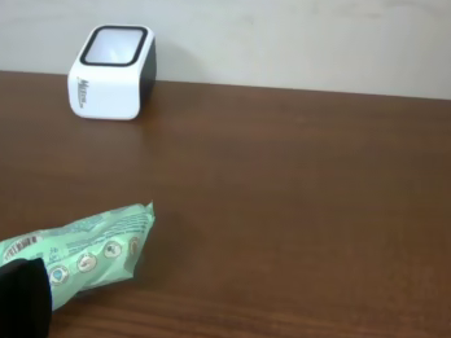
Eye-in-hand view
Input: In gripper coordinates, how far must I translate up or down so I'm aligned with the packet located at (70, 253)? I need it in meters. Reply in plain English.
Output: For the arm to point straight at the packet located at (70, 253), its up/down shift in gripper coordinates is 0.120 meters down.
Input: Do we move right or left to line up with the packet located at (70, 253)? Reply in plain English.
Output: Relative to the end effector, the packet located at (70, 253) falls on the left.
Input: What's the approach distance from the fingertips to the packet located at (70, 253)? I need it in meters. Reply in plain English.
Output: In the gripper's forward direction, the gap from the tips to the packet located at (70, 253) measures 0.149 meters.
